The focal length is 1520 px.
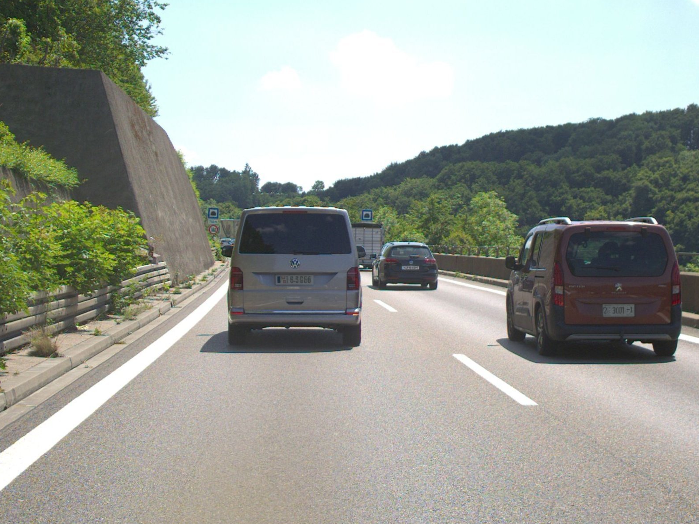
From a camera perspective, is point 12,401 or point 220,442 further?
point 12,401

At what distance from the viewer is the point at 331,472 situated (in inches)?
395

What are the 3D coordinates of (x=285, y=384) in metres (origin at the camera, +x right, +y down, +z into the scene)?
(-0.67, 1.27, 15.84)

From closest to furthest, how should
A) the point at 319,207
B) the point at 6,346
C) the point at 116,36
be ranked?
the point at 6,346 < the point at 319,207 < the point at 116,36

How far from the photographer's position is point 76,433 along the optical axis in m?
11.8

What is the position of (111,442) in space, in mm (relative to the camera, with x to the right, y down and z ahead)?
(-1770, 1333, 11252)

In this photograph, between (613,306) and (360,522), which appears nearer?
(360,522)

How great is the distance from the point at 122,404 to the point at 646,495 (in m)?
5.93

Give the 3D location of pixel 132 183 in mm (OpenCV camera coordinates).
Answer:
(-5668, -2046, 39473)

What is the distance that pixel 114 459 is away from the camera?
34.4 feet

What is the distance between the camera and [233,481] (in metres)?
9.58

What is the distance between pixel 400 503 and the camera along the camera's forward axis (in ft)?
28.8

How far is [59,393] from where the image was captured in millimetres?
14646

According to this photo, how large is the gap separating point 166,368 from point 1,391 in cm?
396

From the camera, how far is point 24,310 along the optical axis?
15325 mm

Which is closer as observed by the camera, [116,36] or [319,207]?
[319,207]

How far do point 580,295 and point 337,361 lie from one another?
3.13 m

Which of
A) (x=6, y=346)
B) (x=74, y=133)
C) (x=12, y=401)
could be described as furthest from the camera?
(x=74, y=133)

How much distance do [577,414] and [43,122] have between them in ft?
91.1

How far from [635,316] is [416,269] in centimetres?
2633

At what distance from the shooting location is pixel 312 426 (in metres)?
12.3

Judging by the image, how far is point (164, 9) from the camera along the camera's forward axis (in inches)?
2641

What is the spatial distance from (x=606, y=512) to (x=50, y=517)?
122 inches
